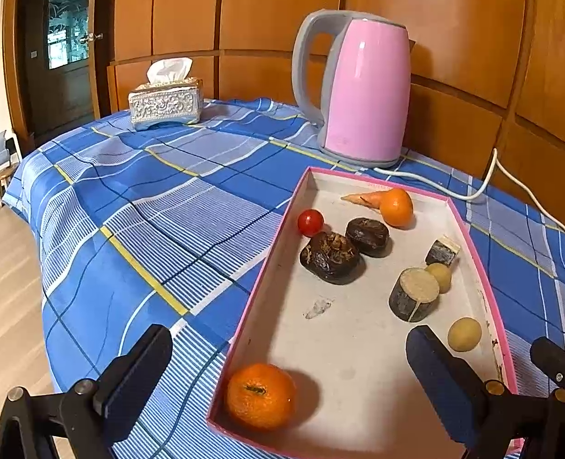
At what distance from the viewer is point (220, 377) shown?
0.420 feet

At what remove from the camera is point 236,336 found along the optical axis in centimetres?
14.9

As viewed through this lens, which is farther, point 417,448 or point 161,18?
point 161,18

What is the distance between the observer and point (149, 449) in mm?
130

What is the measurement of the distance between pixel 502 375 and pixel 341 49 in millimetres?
427

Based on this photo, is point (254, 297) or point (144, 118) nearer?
point (254, 297)

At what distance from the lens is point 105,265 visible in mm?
230

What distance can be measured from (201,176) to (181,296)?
0.704 ft

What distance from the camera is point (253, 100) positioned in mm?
729

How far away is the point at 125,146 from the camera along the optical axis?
1.586ft

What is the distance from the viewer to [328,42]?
1.717 feet

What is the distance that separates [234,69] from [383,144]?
1.767ft

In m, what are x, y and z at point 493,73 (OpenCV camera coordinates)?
(0.395, -0.303, 0.356)

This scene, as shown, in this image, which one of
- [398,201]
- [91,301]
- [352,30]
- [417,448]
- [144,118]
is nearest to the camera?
[417,448]

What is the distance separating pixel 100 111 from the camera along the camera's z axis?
150.8cm

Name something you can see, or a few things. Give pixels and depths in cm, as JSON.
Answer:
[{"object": "silver tissue box", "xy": [166, 102], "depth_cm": 55.1}, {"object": "cherry tomato", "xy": [310, 222], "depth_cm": 26.3}, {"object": "pink kettle", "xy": [363, 89], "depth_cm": 35.6}, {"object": "pink-rimmed tray", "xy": [360, 359], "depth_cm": 17.0}]

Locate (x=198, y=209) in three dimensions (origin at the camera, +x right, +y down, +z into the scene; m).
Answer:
(-0.096, -0.024, 0.309)

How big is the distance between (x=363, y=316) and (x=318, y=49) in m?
0.59
